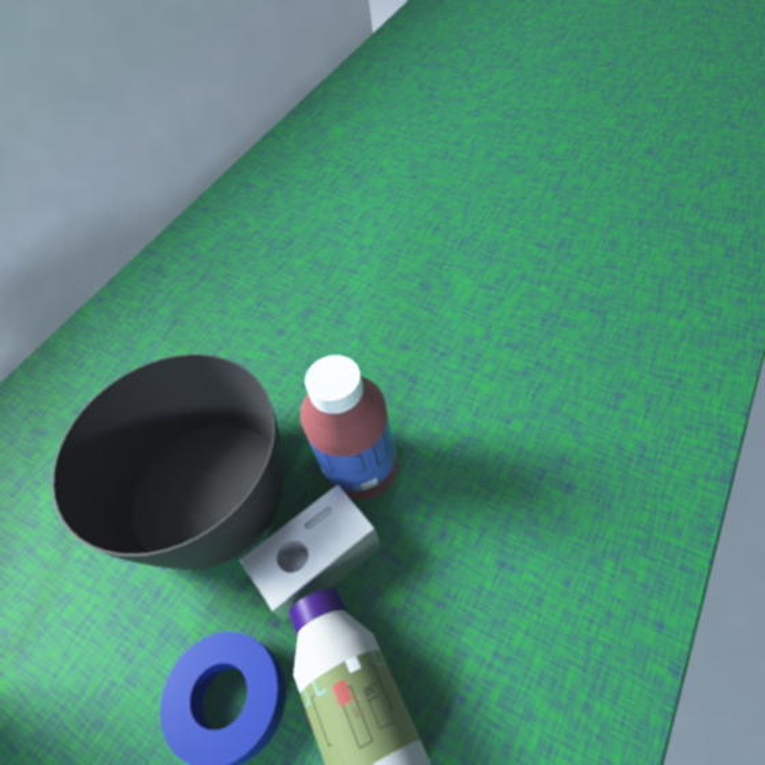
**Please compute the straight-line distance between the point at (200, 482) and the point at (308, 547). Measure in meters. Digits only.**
0.111

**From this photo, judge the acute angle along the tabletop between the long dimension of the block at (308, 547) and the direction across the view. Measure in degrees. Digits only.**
38

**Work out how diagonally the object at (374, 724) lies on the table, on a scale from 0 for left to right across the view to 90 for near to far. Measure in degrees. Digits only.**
64

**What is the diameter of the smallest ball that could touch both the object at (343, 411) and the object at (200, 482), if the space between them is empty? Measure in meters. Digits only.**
0.016

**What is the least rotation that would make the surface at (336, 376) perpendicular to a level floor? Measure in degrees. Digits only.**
90

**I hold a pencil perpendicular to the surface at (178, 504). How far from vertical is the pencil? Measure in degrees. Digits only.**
0

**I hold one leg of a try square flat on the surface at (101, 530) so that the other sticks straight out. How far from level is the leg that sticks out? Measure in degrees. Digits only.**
11

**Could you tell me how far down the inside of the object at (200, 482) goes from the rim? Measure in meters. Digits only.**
0.070

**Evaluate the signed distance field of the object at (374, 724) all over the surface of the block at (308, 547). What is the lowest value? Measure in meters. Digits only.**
0.004

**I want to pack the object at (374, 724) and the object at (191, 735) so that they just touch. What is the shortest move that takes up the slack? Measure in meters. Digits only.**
0.011

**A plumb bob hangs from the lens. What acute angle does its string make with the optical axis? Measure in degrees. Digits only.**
35

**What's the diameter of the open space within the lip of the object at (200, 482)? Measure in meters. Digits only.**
0.133

